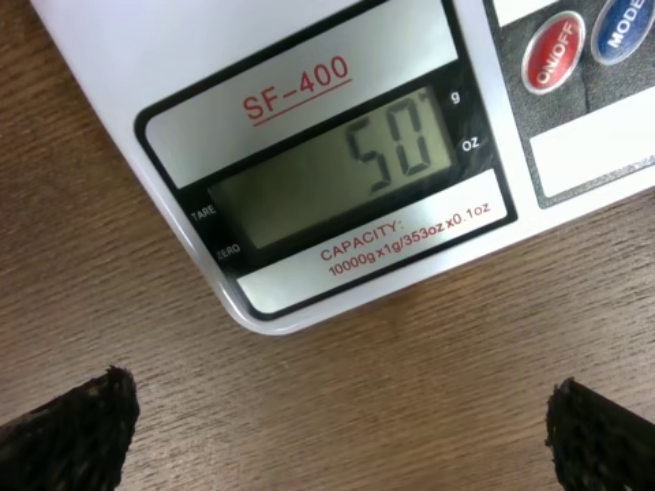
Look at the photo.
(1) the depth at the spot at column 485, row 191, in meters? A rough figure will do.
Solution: 0.10 m
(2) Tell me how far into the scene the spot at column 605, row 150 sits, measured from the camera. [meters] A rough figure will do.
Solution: 0.09 m
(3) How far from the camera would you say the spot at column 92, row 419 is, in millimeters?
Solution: 87 mm
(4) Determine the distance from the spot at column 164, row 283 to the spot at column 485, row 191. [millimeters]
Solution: 89 mm
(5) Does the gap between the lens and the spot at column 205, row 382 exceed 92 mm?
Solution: yes
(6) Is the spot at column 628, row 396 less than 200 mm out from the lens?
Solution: yes
